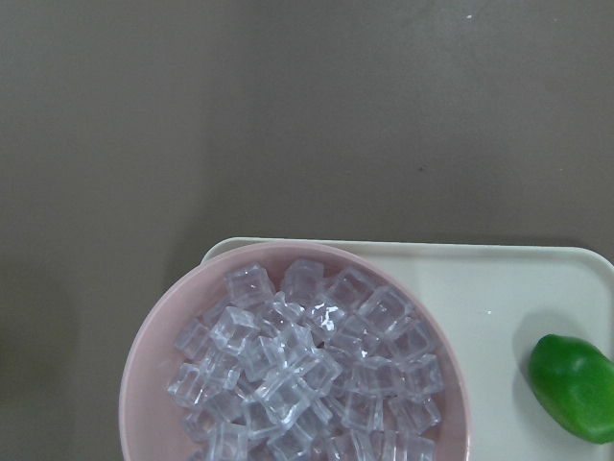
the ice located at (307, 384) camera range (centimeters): 27
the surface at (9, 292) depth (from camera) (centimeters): 39
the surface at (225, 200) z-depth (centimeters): 36
